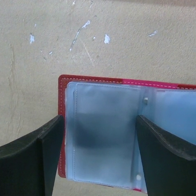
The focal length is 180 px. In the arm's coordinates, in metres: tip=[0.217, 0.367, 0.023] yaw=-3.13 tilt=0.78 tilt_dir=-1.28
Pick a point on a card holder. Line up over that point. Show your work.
Card holder: at (105, 130)
Spot straight below the gripper: (102, 116)
Offset right in the image ≈ 0.002 m
Offset up in the image ≈ -0.014 m
Image right, in the arm's axes = (cos(yaw), sin(yaw)) = (cos(-3.13), sin(-3.13)) = (-1.000, -0.012)
Image up, in the arm's axes = (-sin(yaw), cos(yaw)) = (0.012, -1.000)
Move = offset right × image right + offset up × image up = 0.002 × (-1.000, -0.012) + (-0.014) × (0.012, -1.000) = (-0.002, 0.014) m
Goal = tip + move = (0.217, 0.367) + (-0.002, 0.014) = (0.215, 0.381) m
Length of the move = √((-0.002)² + 0.014²) = 0.014 m
Lined up before moving (within 0.02 m)? 0.014 < 0.02, so yes
